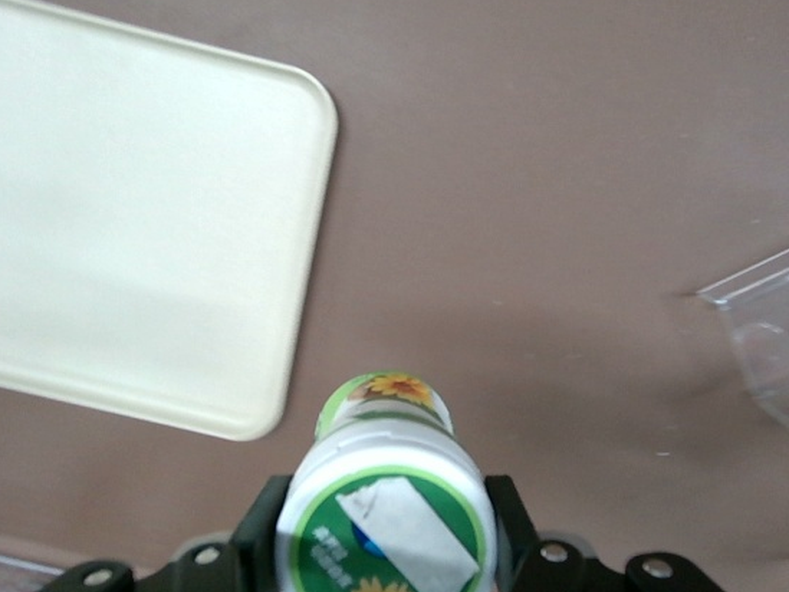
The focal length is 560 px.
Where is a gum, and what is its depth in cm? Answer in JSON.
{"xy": [383, 538], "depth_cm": 13.1}
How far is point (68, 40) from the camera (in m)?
0.362
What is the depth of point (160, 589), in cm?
9.8
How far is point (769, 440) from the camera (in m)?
0.419
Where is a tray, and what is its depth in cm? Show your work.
Pixel: (120, 203)
Endpoints: (76, 404), (157, 33)
Size in the image = √((157 - 76)² + (404 - 33)²) = 380 px
True size ≈ 27.5 cm
Distance from the camera = focal length × true size / size in the image = 560 × 27.5 / 380 = 40.5 cm
